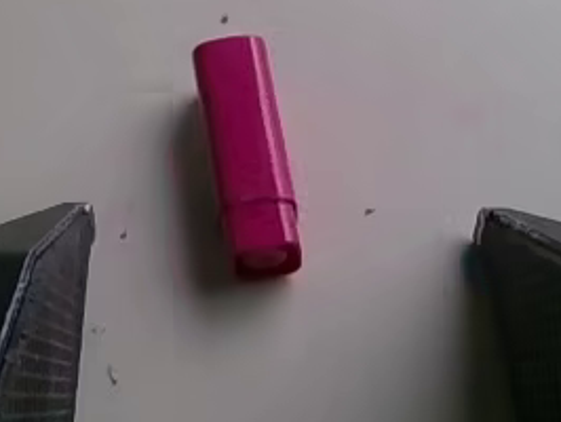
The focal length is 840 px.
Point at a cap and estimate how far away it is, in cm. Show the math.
Position in the image: (245, 152)
Edges: (226, 36), (271, 274)
Apparent size = sqrt((271 - 226)**2 + (274 - 36)**2) = 242 px
Real size ~ 3.1 cm
Depth = focal length * real size / apparent size = 840 * 3.1 / 242 = 10.8 cm
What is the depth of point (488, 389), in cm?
9.5
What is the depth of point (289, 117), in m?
0.114
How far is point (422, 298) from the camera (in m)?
0.101
